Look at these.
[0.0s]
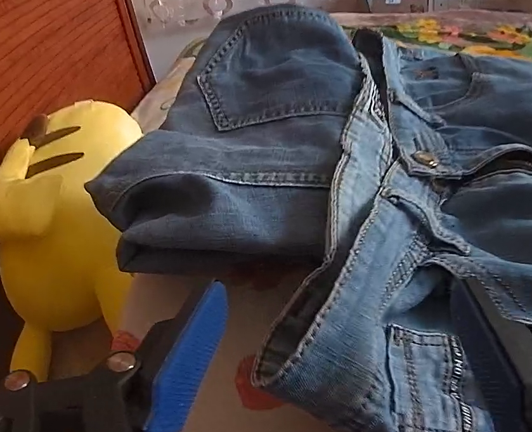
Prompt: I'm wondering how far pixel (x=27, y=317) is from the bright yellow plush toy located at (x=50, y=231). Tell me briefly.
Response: About 131 mm, straight-line.

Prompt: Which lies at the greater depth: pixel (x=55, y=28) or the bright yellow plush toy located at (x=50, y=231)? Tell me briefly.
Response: Looks like pixel (x=55, y=28).

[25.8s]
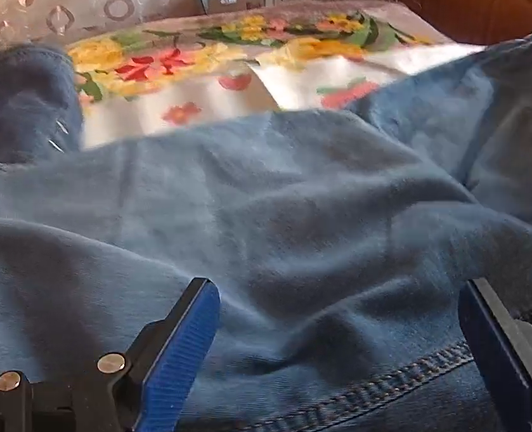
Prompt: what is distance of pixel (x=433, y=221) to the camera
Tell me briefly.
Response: Pixel (x=433, y=221) sits about 163 mm away.

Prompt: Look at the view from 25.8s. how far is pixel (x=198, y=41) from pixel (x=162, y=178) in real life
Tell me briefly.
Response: The distance is about 1028 mm.

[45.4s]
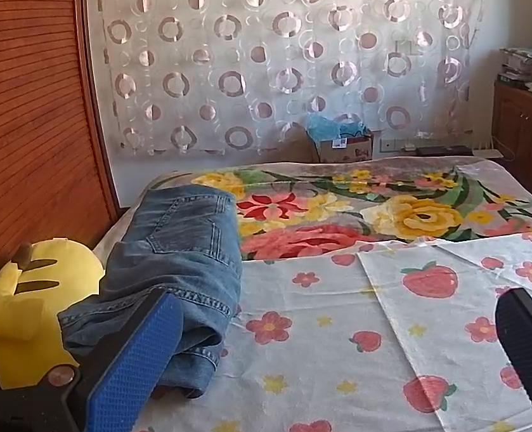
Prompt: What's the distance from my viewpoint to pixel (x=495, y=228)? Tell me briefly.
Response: Approximately 997 mm.

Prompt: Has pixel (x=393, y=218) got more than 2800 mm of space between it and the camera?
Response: No.

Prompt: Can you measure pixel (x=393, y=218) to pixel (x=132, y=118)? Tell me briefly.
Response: I'd say 1574 mm.

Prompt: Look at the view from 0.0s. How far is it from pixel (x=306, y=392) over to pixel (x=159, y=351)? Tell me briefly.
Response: Approximately 51 mm.

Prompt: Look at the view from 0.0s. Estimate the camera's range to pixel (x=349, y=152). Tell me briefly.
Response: About 195 mm.

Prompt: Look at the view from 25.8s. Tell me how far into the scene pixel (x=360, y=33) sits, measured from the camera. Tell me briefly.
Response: Around 1085 mm.

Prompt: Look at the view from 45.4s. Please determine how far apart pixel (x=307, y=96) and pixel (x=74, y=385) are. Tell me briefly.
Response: 2045 mm

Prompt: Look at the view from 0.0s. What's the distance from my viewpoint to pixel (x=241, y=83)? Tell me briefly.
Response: Depth: 294 mm.

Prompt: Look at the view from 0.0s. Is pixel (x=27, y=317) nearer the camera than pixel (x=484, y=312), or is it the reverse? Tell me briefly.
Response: Closer: pixel (x=484, y=312)

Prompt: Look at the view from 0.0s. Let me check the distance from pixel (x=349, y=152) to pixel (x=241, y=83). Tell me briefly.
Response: Best guess: 137 mm.

